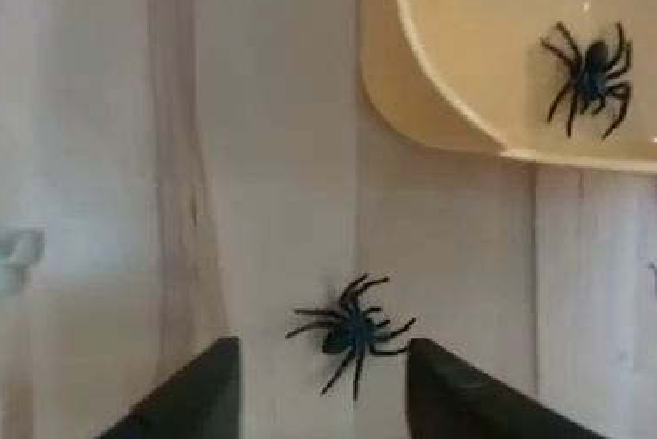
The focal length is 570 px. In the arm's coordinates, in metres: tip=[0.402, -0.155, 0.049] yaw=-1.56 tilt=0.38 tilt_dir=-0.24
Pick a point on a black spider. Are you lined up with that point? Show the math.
Black spider: at (350, 333)
Spot straight below the gripper: (301, 340)
Gap right in the picture: about 0.014 m
Gap up in the picture: about 0.002 m
Picture right, in the arm's axes = (cos(yaw), sin(yaw)) = (cos(-1.56), sin(-1.56)) = (0.011, -1.000)
Picture up, in the arm's axes = (-sin(yaw), cos(yaw)) = (1.000, 0.011)
Move = gap right * picture right + gap up * picture up = 0.014 * (0.011, -1.000) + 0.002 * (1.000, 0.011) = (0.002, -0.014) m
New position = tip + move = (0.402, -0.155) + (0.002, -0.014) = (0.404, -0.169) m
Distance to move = sqrt(0.002^2 + (-0.014)^2) = 0.014 m
Lined up (within 0.02 m)? 0.014 < 0.02, so yes
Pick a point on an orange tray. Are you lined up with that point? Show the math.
Orange tray: at (427, 84)
Spot straight below the gripper: (301, 340)
Gap right in the picture: about 0.015 m
Gap up in the picture: about 0.052 m
Picture right, in the arm's axes = (cos(yaw), sin(yaw)) = (cos(-1.56), sin(-1.56)) = (0.011, -1.000)
Picture up, in the arm's axes = (-sin(yaw), cos(yaw)) = (1.000, 0.011)
Move = gap right * picture right + gap up * picture up = 0.015 * (0.011, -1.000) + 0.052 * (1.000, 0.011) = (0.052, -0.014) m
New position = tip + move = (0.402, -0.155) + (0.052, -0.014) = (0.454, -0.169) m
Distance to move = sqrt(0.052^2 + (-0.014)^2) = 0.054 m
Lined up (within 0.02 m)? 0.054 >= 0.02, so no
